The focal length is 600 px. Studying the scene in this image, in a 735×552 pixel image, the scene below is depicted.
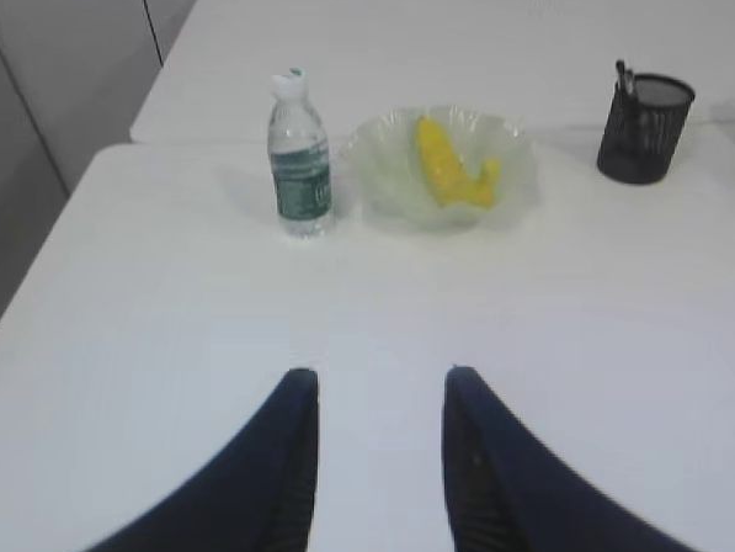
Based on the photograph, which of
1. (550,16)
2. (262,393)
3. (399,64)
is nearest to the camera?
(262,393)

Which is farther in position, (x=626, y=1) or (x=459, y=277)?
(x=626, y=1)

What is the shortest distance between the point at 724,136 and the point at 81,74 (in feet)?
4.18

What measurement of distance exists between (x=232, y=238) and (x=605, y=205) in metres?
0.41

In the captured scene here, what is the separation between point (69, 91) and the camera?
1.39 meters

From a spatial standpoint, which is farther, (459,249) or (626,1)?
(626,1)

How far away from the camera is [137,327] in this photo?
56.2 cm

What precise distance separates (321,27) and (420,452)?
0.84 meters

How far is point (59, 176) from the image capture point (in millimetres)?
1544

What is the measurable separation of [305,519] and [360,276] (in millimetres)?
496

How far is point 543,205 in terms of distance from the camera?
676mm

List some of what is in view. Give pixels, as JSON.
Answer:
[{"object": "plate", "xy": [387, 187]}, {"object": "water bottle", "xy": [301, 154]}]

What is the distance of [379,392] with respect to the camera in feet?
1.63

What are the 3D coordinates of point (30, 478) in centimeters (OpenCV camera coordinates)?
(-24.8, 14.8, 45.6)

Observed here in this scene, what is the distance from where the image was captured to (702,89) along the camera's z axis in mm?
863

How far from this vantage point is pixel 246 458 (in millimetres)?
85

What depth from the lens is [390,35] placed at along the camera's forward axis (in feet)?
3.39

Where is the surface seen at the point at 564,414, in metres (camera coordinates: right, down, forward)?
(0.153, 0.107, 0.477)
